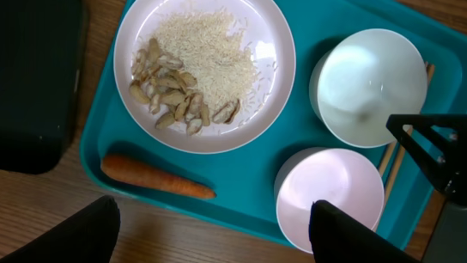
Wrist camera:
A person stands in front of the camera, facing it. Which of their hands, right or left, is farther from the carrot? Left
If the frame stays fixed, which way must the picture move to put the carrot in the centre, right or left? Right
